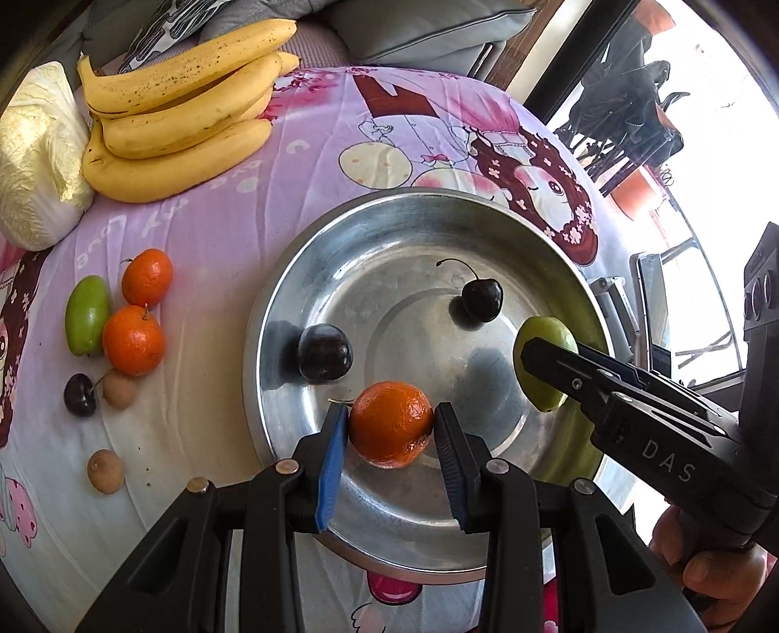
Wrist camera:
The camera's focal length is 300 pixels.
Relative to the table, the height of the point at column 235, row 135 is 0.02 m.
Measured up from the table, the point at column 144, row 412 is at 0.00 m.
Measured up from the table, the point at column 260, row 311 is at 0.03 m.
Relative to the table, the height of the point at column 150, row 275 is 0.02 m.
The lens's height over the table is 0.16 m.
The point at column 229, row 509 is 0.08 m above the table.
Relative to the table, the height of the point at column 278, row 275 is 0.03 m.
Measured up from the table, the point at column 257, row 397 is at 0.03 m.
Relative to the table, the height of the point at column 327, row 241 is 0.02 m.
